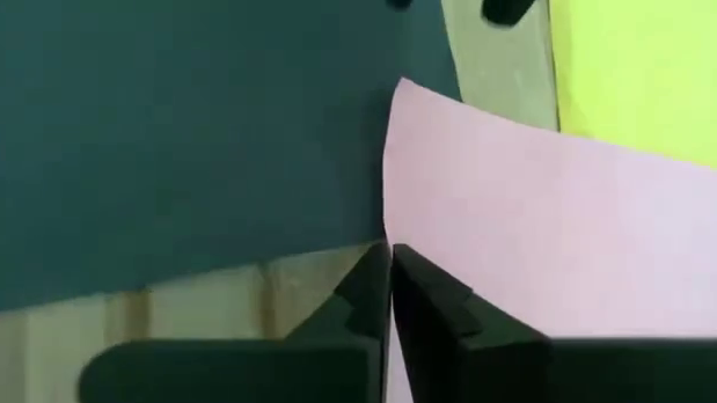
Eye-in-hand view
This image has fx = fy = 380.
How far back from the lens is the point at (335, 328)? 6cm.
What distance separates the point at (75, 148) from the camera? 9cm.
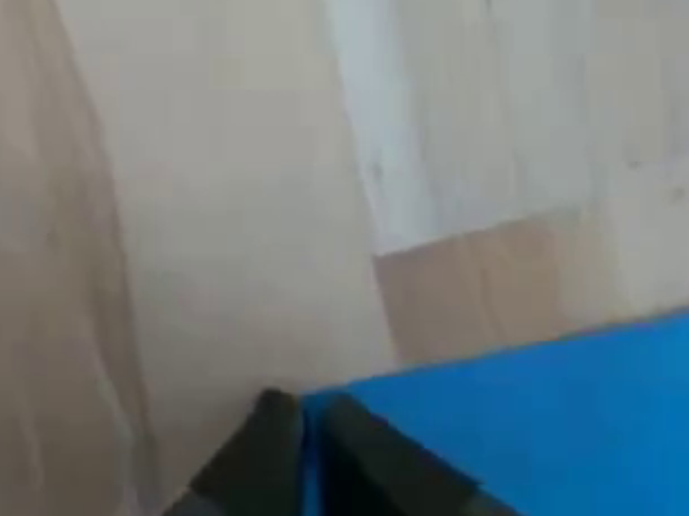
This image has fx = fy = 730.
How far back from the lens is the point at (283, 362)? 11cm.
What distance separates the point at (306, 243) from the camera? 11cm.
